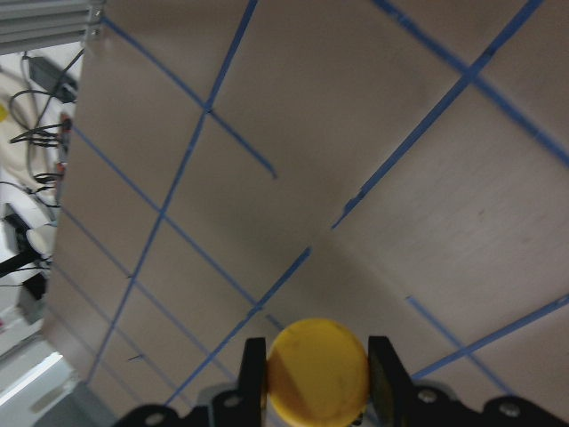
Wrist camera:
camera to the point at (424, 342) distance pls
57.3 centimetres
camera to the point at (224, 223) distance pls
67.1 centimetres
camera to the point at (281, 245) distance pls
62.7 centimetres
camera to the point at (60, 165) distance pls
94.7 centimetres
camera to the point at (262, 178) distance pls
58.7 centimetres
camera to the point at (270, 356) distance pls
15.4 centimetres
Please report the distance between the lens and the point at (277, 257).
64.4 centimetres
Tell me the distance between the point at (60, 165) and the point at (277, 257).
61.4 centimetres
